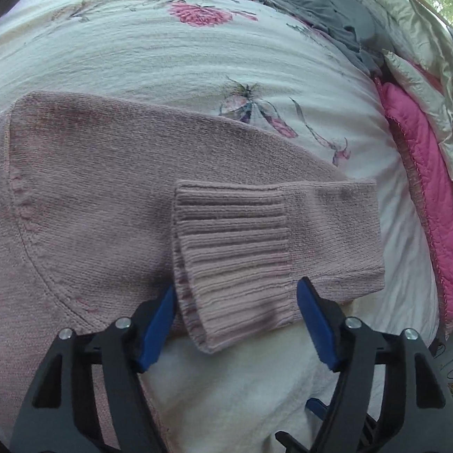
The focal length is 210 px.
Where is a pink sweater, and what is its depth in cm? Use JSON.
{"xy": [75, 195], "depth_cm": 9.2}
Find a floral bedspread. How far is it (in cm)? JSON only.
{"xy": [155, 59], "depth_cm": 12.2}
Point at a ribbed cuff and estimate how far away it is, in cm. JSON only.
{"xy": [231, 251], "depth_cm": 12.3}
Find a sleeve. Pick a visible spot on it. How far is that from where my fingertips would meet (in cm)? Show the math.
Where the fingertips would meet: at (239, 284), depth ≈ 13.1 cm
Sleeve: at (329, 227), depth ≈ 16.2 cm
Ahead = object depth − fingertip depth = 16.2 − 13.1 = 3.1 cm
Right of the fingertips ≈ 7.3 cm
Down from the fingertips ≈ -3.6 cm
Total distance = √(ahead² + right² + down²) = √(3.1² + 7.3² + (-3.6)²) = 8.7 cm
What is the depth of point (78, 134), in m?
0.09
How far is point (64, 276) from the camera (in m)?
0.08
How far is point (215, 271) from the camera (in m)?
0.12
